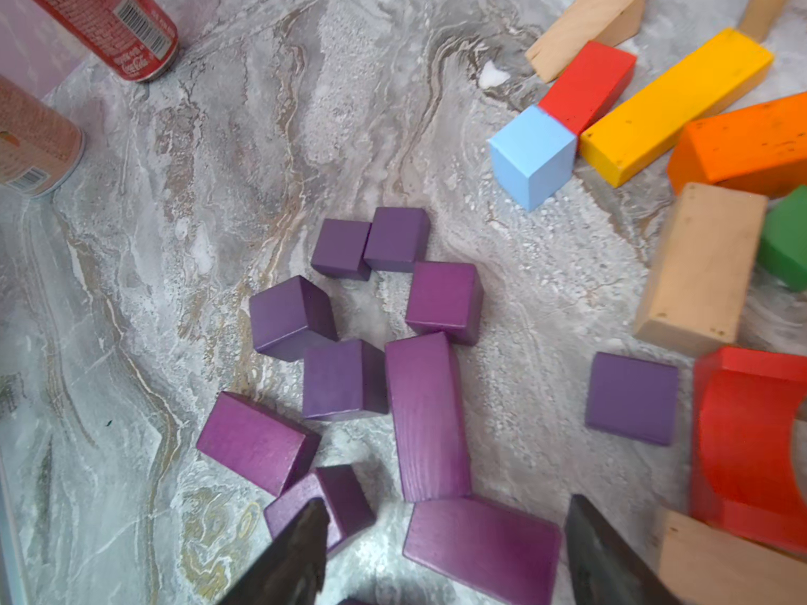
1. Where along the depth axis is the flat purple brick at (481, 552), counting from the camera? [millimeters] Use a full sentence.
Along the camera's viewing axis, the flat purple brick at (481, 552) is 142mm out.
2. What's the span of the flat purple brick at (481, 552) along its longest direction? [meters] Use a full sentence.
The longest measurement of the flat purple brick at (481, 552) is around 0.059m.
